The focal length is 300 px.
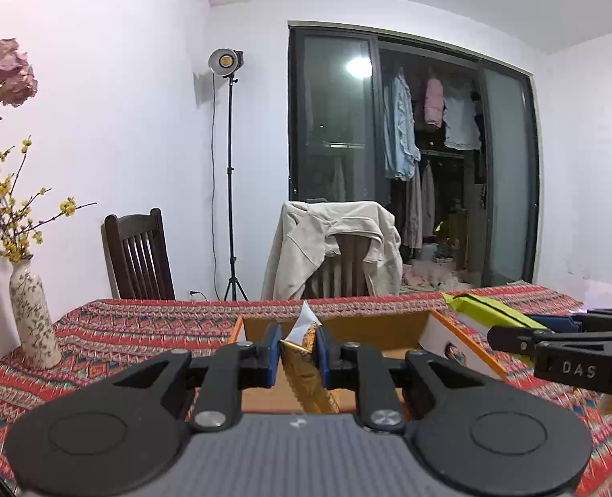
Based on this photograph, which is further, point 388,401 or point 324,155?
point 324,155

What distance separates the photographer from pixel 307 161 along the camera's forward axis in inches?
81.87

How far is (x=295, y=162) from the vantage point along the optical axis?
6.596ft

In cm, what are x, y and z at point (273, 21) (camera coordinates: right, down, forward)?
(-22.8, -166.2, 173.0)

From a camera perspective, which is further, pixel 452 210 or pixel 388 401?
pixel 452 210

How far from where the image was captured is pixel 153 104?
1.061 meters

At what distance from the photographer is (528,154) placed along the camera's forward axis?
2.150 metres

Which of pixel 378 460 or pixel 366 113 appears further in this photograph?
pixel 366 113

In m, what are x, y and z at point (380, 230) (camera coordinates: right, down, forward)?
(0.320, -0.079, 1.268)

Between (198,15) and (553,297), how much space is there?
2.336 meters

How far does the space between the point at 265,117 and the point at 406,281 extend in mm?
2398

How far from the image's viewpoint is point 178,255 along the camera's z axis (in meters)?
1.370

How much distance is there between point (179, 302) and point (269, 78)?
1.703 meters

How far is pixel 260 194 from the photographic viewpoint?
1.891 m

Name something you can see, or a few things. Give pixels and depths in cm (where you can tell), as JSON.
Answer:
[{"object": "golden snack packet", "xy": [303, 367]}, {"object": "open cardboard box", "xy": [438, 331], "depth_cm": 44.3}, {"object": "floral vase", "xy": [32, 315]}, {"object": "cream jacket", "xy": [330, 247], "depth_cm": 126.6}]

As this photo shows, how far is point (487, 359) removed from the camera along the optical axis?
306 mm

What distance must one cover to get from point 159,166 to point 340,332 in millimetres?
1092

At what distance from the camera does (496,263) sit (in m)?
2.328
